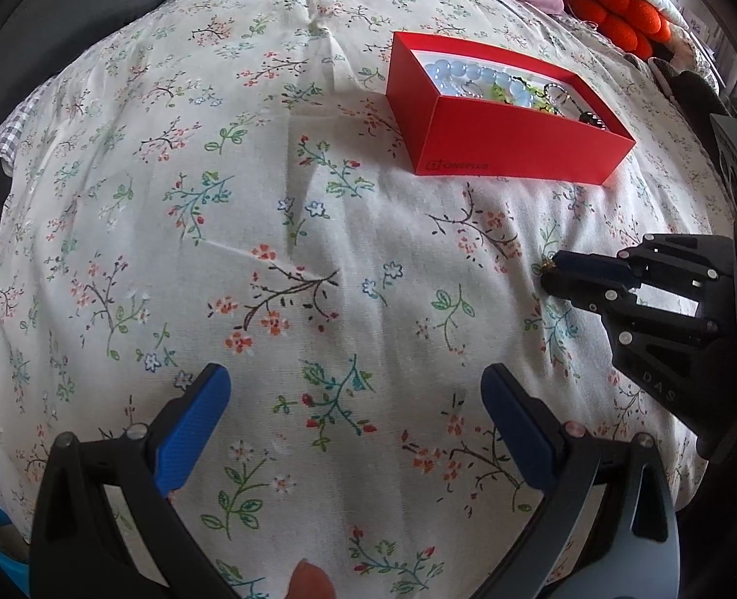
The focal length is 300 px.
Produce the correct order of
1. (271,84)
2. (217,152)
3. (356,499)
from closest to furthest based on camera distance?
(356,499)
(217,152)
(271,84)

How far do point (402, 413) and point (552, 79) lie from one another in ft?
0.921

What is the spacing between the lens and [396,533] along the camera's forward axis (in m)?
0.098

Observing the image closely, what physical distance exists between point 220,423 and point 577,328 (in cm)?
18.9

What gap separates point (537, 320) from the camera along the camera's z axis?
0.463 feet

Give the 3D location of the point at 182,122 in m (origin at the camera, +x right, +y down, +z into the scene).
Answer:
(-0.136, -0.129, 0.161)

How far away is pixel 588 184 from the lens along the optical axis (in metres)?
0.180

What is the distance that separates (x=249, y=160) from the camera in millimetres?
149

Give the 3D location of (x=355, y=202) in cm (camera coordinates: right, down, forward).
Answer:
(-0.7, -4.9, 14.8)

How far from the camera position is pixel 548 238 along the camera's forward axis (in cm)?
15.8

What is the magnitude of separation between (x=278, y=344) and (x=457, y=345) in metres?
0.080

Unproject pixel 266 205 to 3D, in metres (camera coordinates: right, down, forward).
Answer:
(-0.052, -0.048, 0.141)

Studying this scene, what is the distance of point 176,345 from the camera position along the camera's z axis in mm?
114

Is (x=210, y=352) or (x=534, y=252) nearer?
(x=210, y=352)

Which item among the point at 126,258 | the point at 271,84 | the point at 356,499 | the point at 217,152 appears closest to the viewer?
the point at 356,499

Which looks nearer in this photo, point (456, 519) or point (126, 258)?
point (456, 519)

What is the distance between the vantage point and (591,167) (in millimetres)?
163

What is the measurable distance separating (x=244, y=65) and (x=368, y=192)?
0.593ft

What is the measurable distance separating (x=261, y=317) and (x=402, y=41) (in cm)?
18.1

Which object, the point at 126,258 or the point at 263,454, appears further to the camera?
the point at 126,258

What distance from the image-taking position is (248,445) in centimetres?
10.5

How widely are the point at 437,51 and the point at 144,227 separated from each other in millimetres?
227

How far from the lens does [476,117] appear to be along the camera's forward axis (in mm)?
125
